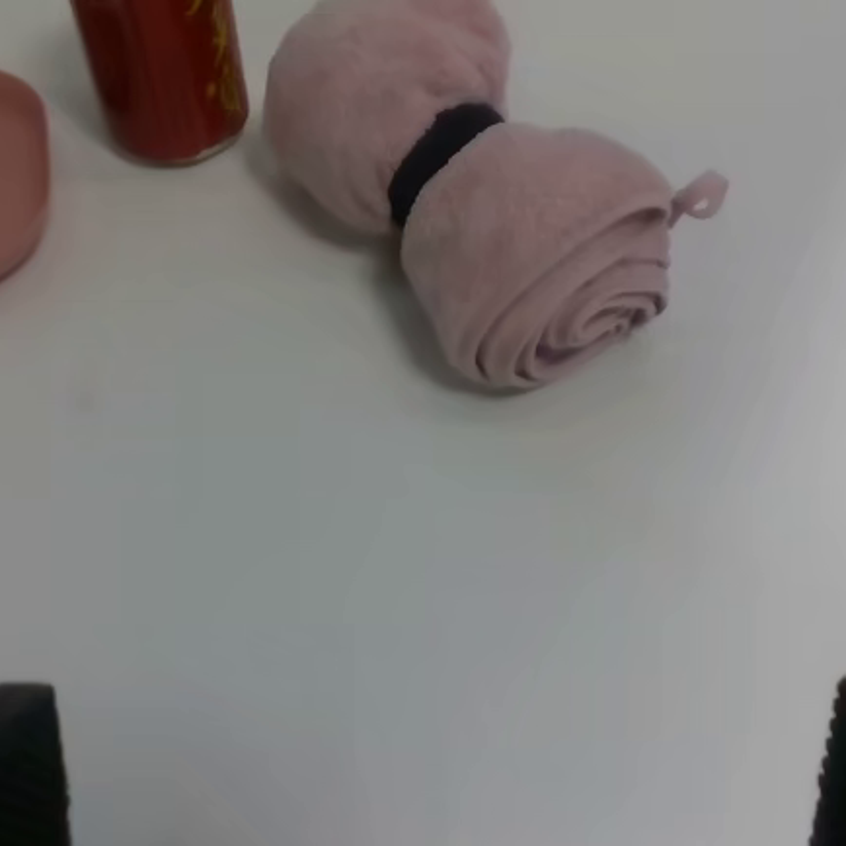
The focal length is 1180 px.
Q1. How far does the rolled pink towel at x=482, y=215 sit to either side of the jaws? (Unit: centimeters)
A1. right by 2.4cm

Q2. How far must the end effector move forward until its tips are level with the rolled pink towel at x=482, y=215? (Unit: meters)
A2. around 0.300m

